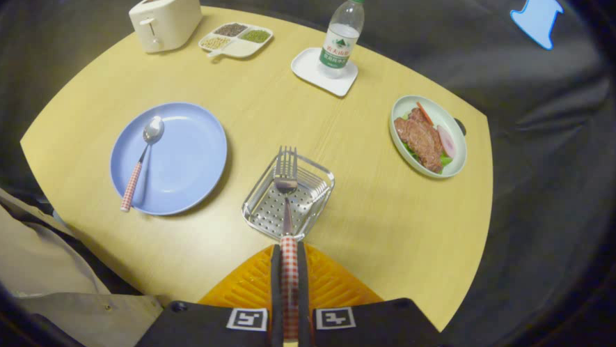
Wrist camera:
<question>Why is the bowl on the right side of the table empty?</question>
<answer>It isn't empty; it holds food that looks like cooked meat with some vegetables.</answer>
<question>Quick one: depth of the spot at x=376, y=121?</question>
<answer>0.429 m</answer>
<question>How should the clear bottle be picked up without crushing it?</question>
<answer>Grip it gently around the middle and keep it upright as you lift.</answer>
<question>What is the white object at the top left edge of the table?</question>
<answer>A toaster</answer>
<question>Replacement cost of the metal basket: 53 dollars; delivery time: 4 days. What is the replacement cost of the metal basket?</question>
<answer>53 dollars</answer>
